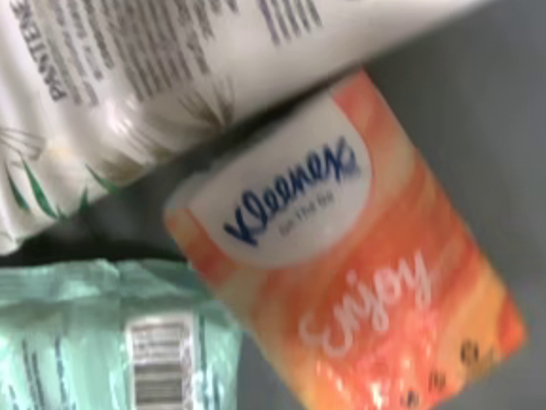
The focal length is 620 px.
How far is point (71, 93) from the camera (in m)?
0.13
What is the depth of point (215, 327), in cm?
15.1
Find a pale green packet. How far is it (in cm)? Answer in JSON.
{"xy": [80, 352], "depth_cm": 14.6}
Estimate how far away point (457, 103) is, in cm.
15.5
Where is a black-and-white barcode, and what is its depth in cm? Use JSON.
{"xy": [160, 335], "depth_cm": 14.7}
